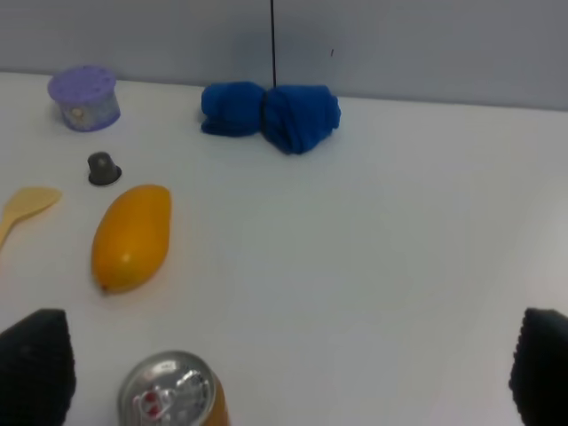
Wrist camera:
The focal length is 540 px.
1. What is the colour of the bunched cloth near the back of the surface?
The bunched cloth is dark blue.
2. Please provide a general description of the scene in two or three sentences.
Several small objects rest on a plain, pale surface, mostly towards the left, with a grey panelled backdrop behind them. They include a cylindrical can, a rounded fruit-like item, a spoon-like utensil, a small tub, a small dark knob-like piece and a bunched cloth. Two dark gripper fingers are visible at the left and right edges.
3. Okay, the spot at pixel <355, 289> versus the spot at pixel <180, 365>: which one's closer to the camera?
spot at pixel <180, 365>
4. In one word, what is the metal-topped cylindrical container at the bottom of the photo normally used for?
Storage
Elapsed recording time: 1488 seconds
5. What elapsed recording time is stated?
1488 seconds
